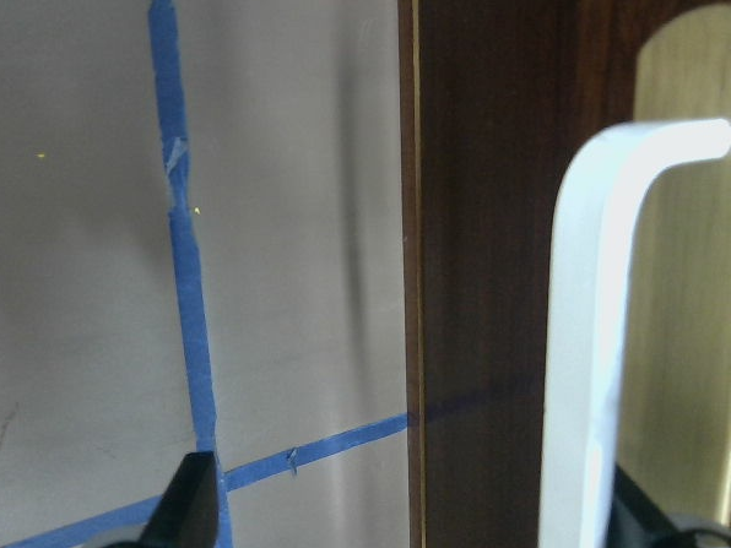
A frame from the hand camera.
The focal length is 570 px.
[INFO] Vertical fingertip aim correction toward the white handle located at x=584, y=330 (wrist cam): up
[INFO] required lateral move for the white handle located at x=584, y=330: right
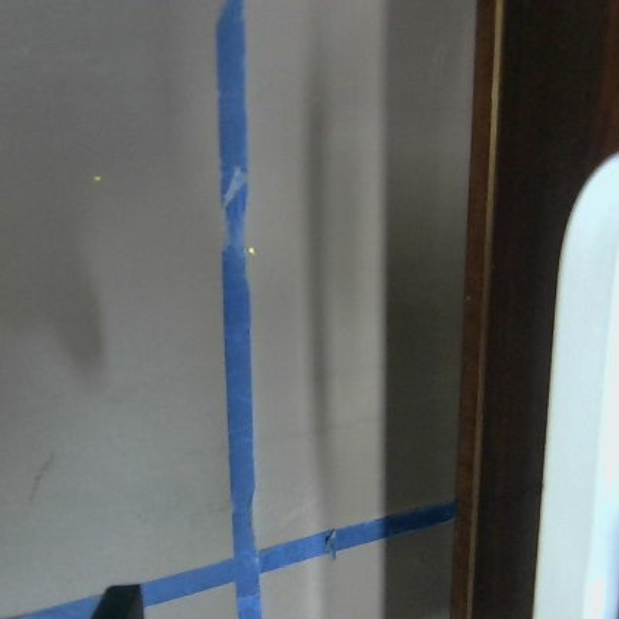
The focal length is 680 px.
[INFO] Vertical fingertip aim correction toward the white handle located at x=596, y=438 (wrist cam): up
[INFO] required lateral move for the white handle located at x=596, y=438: right
